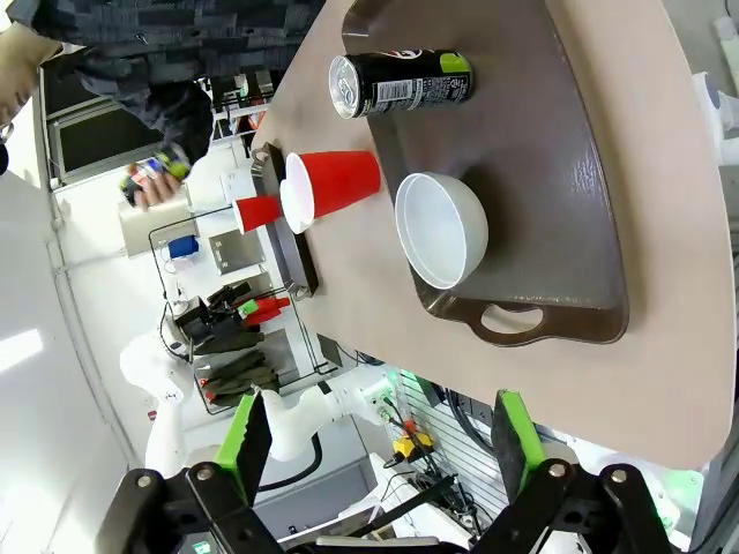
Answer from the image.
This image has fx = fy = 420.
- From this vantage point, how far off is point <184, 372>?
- 0.81 metres
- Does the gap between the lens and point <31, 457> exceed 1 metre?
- Yep
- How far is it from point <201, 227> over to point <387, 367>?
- 3.57 metres
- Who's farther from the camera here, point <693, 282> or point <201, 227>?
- Point <201, 227>
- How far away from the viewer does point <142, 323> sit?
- 3.86 metres
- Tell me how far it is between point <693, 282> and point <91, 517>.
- 3.77 metres
